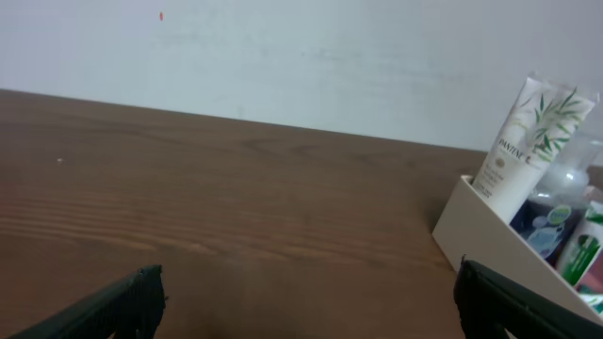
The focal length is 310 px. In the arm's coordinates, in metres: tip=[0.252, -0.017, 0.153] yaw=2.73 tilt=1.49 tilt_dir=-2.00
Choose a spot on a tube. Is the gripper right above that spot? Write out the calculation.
Tube: pixel (551, 107)
Spot straight below the gripper: below the picture
Gap right in the picture ≈ 0.215 m
Gap up in the picture ≈ 0.190 m
Picture right, in the arm's axes = (cos(yaw), sin(yaw)) = (cos(2.73), sin(2.73)) = (-0.916, 0.400)
Picture up, in the arm's axes = (-sin(yaw), cos(yaw)) = (-0.400, -0.916)
Move = gap right × picture right + gap up × picture up = 0.215 × (-0.916, 0.400) + 0.190 × (-0.400, -0.916) = (-0.273, -0.088) m
New position = tip + move = (0.252, -0.017) + (-0.273, -0.088) = (-0.021, -0.105) m
Length of the move = √((-0.273)² + (-0.088)²) = 0.287 m
Lined up (within 0.02 m)? 0.287 ≥ 0.02, so no
